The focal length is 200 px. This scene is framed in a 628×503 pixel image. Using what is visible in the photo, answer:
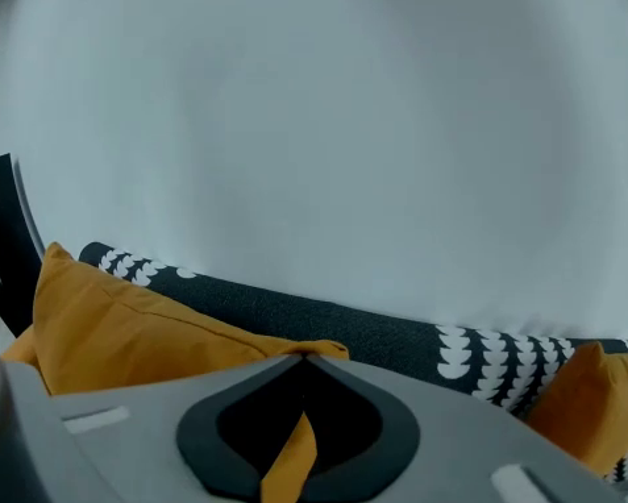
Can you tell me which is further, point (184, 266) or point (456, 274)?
point (184, 266)

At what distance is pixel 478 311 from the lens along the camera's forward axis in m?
0.225

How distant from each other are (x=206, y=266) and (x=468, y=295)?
37.6cm

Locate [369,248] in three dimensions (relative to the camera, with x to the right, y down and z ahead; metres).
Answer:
(0.063, -0.004, 0.224)

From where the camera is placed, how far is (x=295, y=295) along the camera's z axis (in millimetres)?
273

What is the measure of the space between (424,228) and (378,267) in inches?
2.72

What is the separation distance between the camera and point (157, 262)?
0.305 meters

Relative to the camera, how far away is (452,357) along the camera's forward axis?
0.217 metres

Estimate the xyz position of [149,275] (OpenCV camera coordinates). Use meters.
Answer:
(-0.283, 0.038, 0.282)

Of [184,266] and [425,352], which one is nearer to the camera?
[425,352]

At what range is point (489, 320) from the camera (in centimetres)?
22.8

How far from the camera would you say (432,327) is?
24.3 centimetres

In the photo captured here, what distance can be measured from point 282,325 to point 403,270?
0.166 meters

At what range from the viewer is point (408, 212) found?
0.199m

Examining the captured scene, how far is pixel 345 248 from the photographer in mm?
230

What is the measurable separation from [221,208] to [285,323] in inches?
6.67

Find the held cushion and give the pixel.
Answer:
[138, 325]
